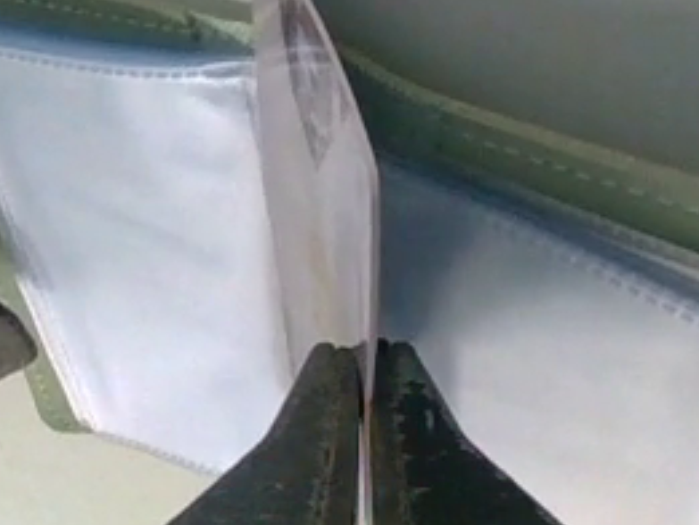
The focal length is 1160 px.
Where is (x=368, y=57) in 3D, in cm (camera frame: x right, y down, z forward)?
(0.2, -2.6, 14.4)

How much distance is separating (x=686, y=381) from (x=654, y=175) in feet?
0.087

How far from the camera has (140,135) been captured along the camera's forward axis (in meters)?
0.166

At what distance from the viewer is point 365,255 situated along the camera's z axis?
14.6 cm

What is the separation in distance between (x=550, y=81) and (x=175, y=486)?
0.488 ft

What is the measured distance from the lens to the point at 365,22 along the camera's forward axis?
0.141 meters

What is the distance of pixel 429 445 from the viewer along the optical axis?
0.105 meters

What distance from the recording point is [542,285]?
0.469 ft

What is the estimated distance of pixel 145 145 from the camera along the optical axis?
16.8 cm

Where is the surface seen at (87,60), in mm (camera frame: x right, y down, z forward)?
(-37, -29, 163)

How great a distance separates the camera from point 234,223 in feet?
0.554

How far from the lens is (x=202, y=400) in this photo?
20.3 centimetres

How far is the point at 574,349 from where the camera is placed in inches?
5.74

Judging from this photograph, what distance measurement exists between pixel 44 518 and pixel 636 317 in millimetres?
207

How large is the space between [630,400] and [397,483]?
0.190ft

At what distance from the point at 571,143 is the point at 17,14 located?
8.9 centimetres

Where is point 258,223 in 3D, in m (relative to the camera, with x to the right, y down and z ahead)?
(-0.013, -0.006, 0.167)

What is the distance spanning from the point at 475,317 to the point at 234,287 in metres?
0.043
